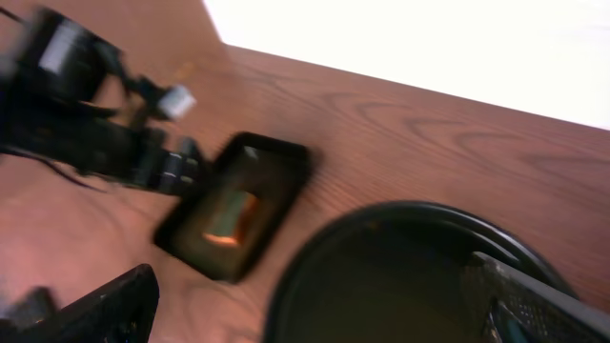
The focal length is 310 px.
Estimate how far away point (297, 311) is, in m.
0.413
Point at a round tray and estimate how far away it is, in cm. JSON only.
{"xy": [367, 290], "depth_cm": 40.9}
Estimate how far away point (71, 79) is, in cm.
26.2
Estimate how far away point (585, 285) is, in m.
0.355
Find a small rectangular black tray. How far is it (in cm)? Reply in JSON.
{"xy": [261, 162], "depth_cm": 61.7}
